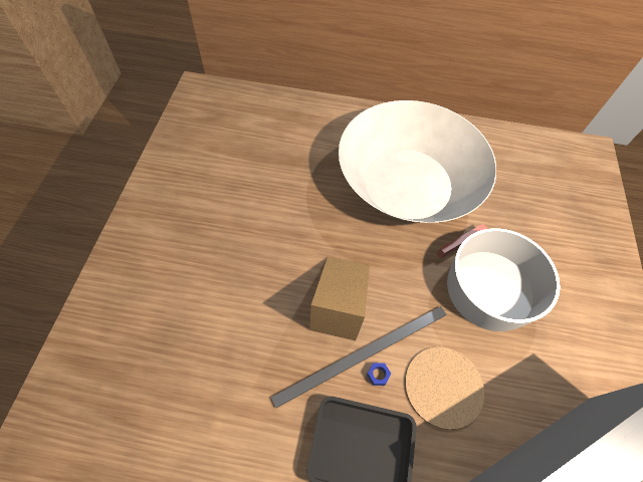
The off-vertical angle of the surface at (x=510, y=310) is 90°.
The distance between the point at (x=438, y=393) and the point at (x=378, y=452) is 10.5 cm.
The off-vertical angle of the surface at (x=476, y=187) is 35°.
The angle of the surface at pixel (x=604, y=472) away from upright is 90°.
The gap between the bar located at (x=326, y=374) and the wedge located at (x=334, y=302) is 1.4 cm.
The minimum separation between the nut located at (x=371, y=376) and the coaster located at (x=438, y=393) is 2.1 cm.
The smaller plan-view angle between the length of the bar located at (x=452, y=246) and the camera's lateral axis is 31°.
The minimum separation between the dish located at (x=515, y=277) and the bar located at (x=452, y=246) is 1.0 cm.
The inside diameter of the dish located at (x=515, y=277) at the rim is 13.0 cm.
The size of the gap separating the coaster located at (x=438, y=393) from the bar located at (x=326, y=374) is 2.6 cm.
